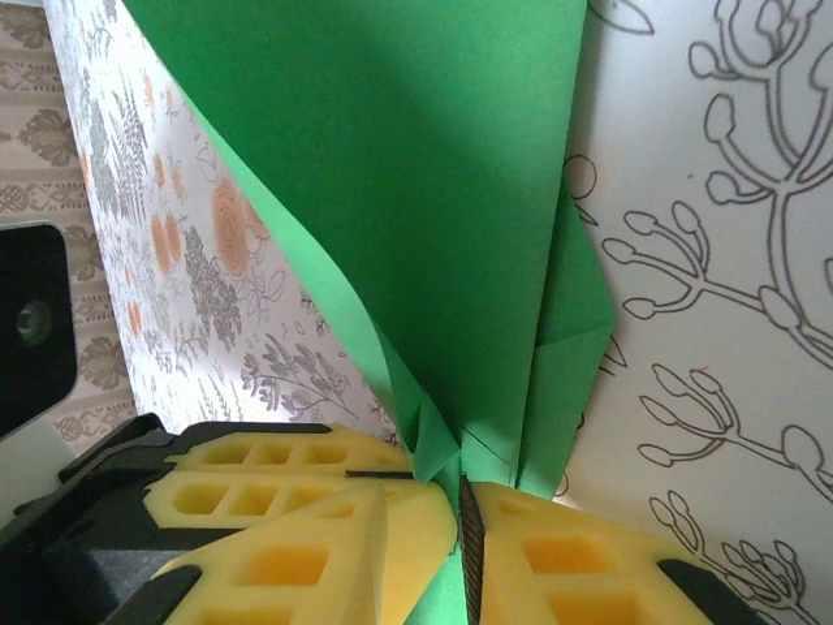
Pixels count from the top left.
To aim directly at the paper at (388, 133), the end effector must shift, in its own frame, up.
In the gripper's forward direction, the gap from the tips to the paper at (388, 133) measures 3.7 cm.
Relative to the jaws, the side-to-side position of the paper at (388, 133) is 0.7 cm left.
